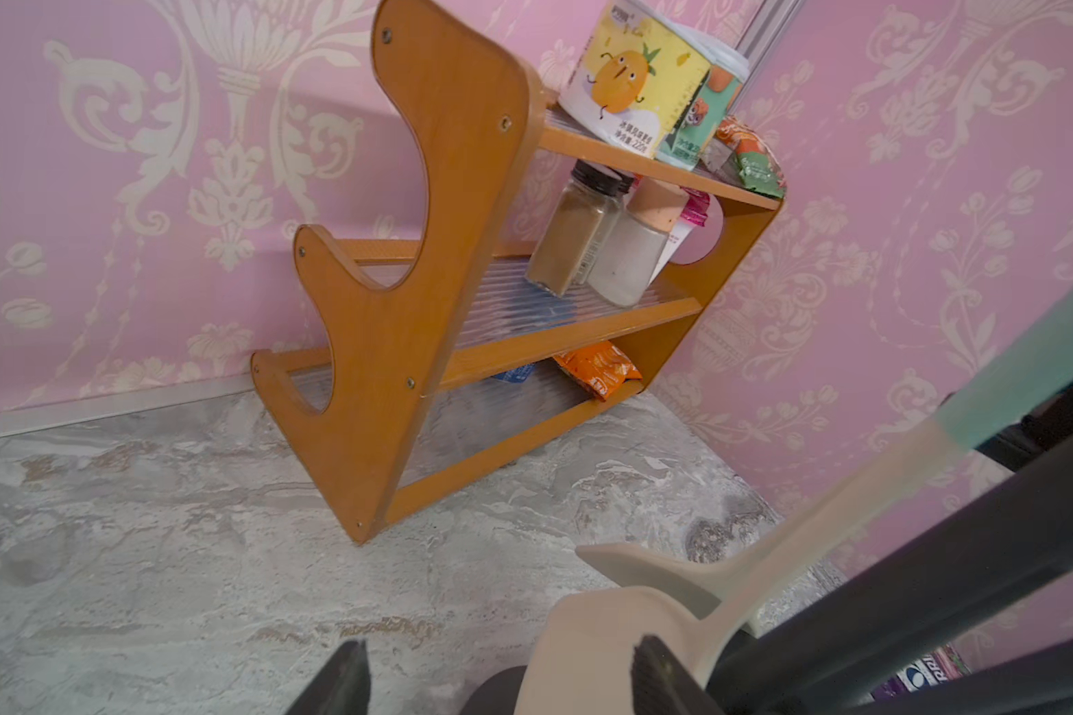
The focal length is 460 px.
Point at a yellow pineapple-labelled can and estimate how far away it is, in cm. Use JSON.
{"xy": [642, 69], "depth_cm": 26.4}
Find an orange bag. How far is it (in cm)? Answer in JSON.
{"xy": [596, 363], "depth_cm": 62.5}
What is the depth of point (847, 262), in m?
0.596
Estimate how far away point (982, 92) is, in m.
0.492
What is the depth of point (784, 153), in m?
0.619
